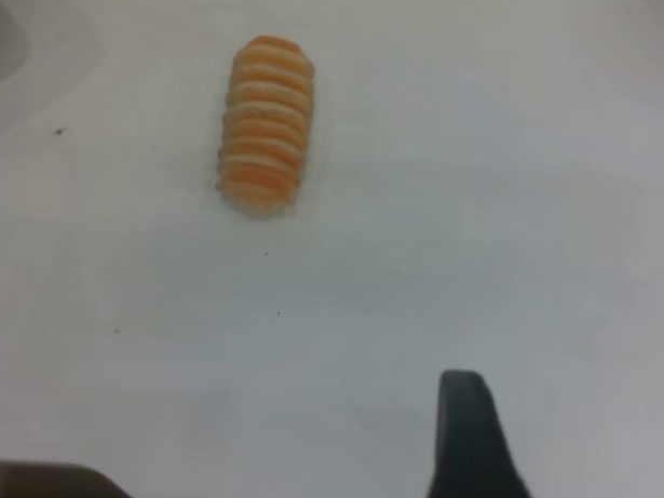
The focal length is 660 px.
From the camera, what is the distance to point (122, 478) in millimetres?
394

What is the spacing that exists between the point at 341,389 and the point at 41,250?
22.9cm

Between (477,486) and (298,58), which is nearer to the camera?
(477,486)

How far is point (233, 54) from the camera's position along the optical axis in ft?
1.772

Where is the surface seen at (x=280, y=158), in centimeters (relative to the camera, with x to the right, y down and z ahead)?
(-3.6, -6.2, 45.1)

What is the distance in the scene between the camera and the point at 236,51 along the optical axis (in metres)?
0.541

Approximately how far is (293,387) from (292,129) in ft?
0.588

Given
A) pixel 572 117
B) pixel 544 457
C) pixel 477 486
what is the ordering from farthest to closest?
pixel 572 117, pixel 544 457, pixel 477 486

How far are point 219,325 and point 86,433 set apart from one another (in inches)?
4.05

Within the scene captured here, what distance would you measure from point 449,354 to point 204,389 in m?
0.160

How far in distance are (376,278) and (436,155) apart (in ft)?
0.374

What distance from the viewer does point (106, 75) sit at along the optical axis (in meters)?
0.527

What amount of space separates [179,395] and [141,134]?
206mm

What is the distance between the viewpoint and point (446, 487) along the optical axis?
8.6 centimetres

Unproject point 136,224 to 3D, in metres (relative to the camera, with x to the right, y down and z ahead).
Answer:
(-0.139, -0.018, 0.469)

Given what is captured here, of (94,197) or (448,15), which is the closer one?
(94,197)

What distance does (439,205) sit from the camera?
1.584 feet

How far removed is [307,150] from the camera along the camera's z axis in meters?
0.501

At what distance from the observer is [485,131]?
1.683 ft

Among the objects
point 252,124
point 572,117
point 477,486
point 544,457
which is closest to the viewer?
point 477,486

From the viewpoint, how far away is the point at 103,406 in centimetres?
41.2

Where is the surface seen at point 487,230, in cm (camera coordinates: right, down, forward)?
(11.2, -1.3, 47.5)

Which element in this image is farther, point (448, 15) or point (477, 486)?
point (448, 15)
